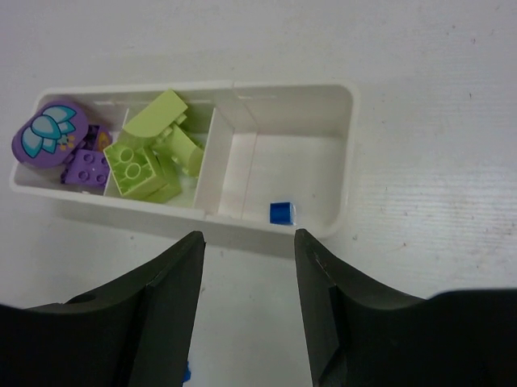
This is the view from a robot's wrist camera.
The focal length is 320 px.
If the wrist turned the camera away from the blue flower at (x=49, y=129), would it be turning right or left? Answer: right
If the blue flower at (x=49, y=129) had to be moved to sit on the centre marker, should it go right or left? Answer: right
